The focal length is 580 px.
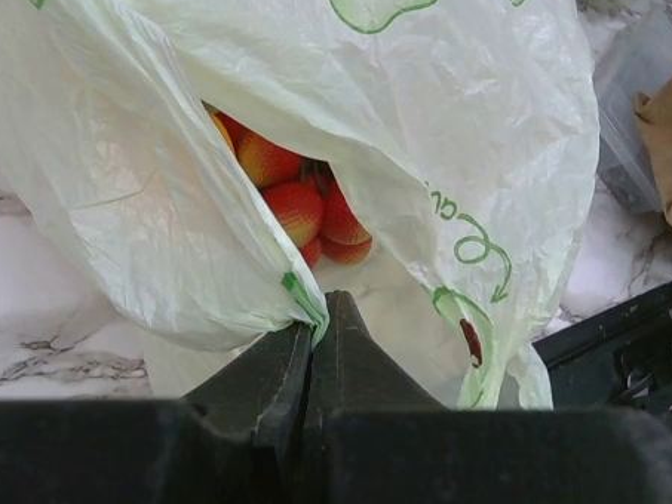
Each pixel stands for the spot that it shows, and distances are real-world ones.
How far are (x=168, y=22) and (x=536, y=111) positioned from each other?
0.179 m

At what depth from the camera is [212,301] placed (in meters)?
0.135

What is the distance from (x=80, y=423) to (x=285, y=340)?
0.072 metres

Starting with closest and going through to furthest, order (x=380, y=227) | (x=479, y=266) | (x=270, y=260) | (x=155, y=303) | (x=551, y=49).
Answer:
(x=270, y=260) → (x=155, y=303) → (x=380, y=227) → (x=479, y=266) → (x=551, y=49)

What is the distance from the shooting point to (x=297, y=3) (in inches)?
6.76

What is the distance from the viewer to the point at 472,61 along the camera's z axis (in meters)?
0.231

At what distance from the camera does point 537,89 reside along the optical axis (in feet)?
0.860

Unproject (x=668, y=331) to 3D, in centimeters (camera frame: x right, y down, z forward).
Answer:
(33.0, 7.9, 56.8)

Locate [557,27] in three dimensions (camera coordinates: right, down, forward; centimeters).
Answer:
(11.0, -11.2, 28.1)

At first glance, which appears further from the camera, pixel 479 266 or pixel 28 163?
pixel 479 266

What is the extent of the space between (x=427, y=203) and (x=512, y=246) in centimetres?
5.8

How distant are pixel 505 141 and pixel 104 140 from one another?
0.551 ft

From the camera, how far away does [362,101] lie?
0.188 meters

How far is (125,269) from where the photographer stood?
0.147m

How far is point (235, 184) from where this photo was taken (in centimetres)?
12.4

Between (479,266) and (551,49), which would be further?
(551,49)

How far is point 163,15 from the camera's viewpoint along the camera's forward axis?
13.8cm

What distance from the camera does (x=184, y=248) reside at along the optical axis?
140mm

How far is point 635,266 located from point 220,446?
2.035 feet

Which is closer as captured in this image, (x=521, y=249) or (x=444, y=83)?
(x=444, y=83)

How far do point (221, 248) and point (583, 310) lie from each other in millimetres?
472

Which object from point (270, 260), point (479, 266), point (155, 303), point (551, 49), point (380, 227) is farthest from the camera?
point (551, 49)

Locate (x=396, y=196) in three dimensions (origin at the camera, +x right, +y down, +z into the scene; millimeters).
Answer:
(22, -20, 212)
